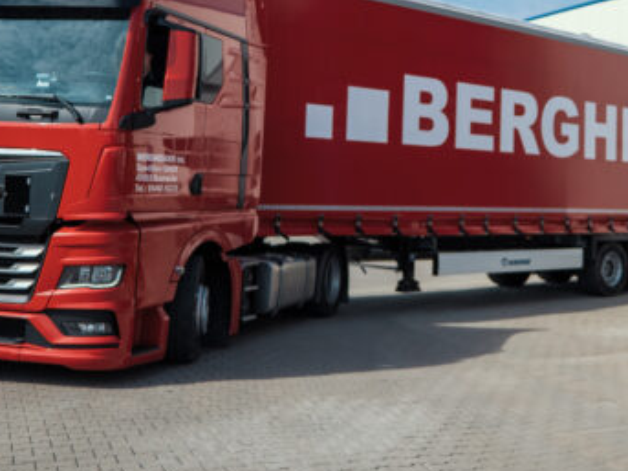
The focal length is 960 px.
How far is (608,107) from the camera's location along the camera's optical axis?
14.4 m

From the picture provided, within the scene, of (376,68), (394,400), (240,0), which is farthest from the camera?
(376,68)

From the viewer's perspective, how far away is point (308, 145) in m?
10.7

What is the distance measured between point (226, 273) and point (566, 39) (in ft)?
23.1

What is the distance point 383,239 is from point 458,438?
20.1 feet

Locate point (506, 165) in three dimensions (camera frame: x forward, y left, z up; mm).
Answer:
(12952, -2642, 951)

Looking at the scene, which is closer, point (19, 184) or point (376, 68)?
point (19, 184)

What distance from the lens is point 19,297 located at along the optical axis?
24.9 feet

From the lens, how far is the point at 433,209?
39.8 ft

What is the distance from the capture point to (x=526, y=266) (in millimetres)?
13582

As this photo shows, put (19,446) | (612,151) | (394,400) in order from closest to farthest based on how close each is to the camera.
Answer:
(19,446), (394,400), (612,151)

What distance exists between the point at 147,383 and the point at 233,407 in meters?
1.13

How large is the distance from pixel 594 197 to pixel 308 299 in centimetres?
534

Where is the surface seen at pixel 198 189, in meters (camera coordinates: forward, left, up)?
(8.63, 0.99, 0.41)

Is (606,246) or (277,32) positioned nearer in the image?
(277,32)

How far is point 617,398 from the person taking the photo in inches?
291

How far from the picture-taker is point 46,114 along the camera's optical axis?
291 inches

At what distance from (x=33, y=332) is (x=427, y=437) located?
3156 millimetres

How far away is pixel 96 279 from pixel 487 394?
3.12 meters

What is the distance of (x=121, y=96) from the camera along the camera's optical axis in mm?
7484

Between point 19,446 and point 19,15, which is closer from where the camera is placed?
point 19,446

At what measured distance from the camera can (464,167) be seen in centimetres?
1239

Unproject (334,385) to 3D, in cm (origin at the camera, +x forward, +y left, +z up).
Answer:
(789, -18, -120)
